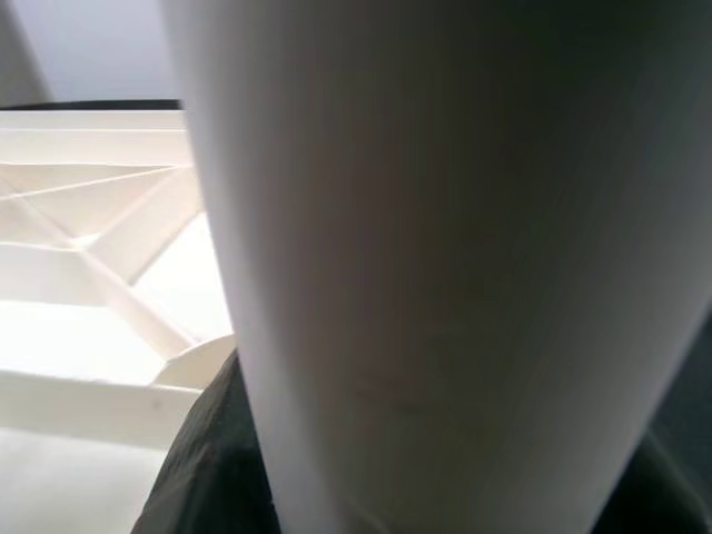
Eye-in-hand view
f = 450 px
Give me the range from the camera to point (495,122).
4.8 centimeters

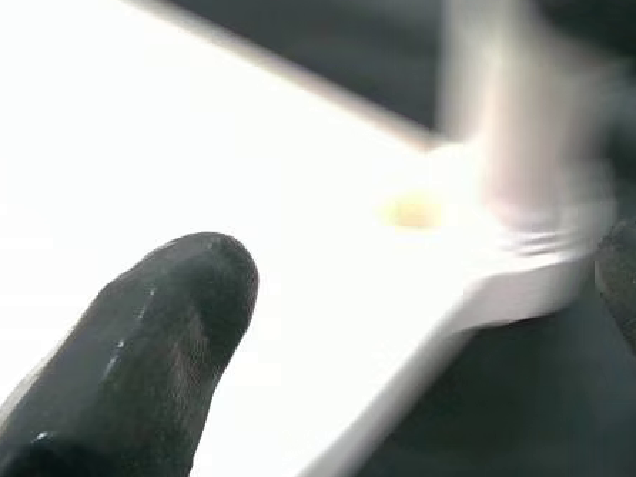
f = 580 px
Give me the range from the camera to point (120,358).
6.6 centimeters

